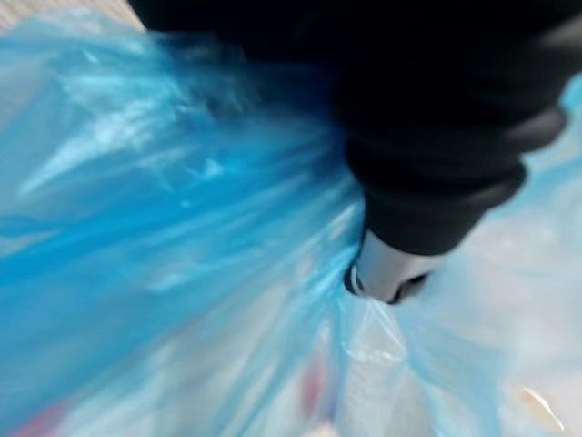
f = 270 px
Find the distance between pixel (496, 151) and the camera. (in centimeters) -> 11.2
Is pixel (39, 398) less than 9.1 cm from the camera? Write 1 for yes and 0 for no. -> 0
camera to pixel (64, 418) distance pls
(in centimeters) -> 18.0
